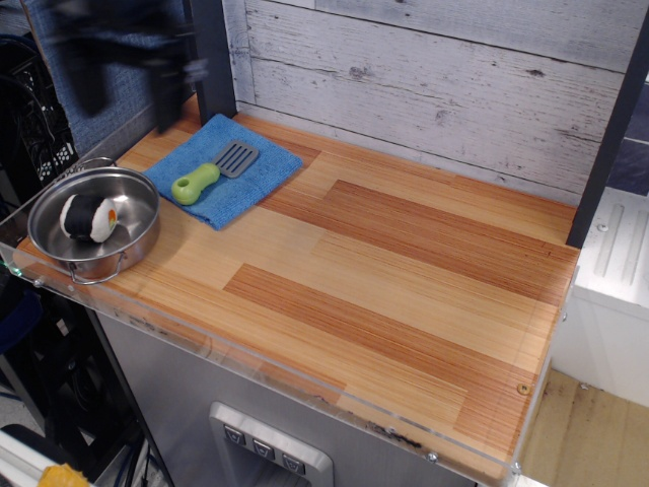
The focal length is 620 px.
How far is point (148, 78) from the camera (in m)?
0.348
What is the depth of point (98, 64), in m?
0.392
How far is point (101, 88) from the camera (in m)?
0.401
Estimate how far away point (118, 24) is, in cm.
33.8
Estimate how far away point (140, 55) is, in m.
0.352
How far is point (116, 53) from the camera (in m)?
0.358
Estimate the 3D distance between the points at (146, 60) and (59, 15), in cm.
5.5
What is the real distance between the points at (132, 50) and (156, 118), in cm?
4.0
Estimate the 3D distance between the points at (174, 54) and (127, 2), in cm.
3.6
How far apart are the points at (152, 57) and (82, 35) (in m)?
0.061
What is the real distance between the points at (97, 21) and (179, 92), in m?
0.060
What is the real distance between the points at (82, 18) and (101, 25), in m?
0.014
